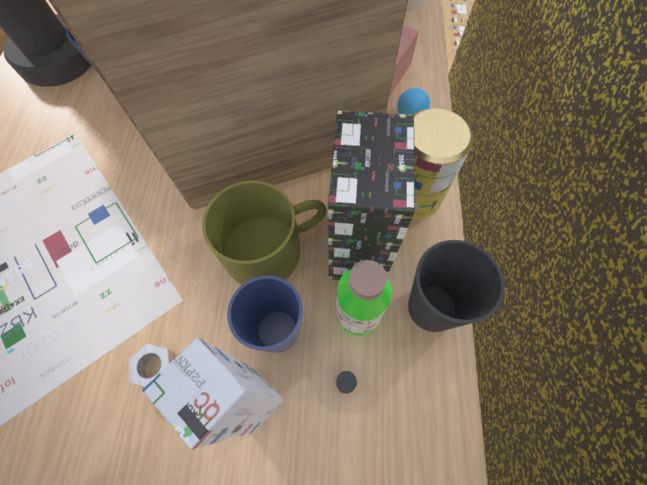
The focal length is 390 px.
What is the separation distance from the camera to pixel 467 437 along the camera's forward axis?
14.61 inches

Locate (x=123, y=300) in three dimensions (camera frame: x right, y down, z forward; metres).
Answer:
(-0.224, 0.065, 0.431)

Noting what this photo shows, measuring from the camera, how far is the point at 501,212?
3.206 feet

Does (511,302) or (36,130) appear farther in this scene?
(511,302)

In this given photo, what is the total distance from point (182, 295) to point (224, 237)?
0.262 ft

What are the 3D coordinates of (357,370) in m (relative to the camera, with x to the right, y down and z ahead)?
(0.035, 0.132, 0.397)

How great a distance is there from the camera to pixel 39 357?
407 millimetres

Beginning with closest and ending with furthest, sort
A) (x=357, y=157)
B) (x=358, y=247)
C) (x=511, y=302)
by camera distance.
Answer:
(x=357, y=157)
(x=358, y=247)
(x=511, y=302)

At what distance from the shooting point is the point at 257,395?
25.0 centimetres

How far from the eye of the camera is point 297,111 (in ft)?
1.271

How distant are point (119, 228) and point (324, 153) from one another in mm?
265

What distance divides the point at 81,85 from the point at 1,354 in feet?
1.247

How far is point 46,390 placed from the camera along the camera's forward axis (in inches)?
15.51

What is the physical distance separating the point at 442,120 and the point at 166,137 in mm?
262

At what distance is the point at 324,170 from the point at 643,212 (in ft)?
1.422

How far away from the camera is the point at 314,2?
291 mm

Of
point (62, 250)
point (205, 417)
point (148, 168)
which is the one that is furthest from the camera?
point (148, 168)

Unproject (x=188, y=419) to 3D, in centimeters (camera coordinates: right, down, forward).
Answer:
(-7.2, 9.5, 20.6)

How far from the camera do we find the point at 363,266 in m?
0.312

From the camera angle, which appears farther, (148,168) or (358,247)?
(148,168)

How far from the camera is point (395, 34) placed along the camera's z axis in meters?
0.344

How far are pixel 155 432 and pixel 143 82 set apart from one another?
32.1 cm

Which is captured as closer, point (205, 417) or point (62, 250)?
point (205, 417)
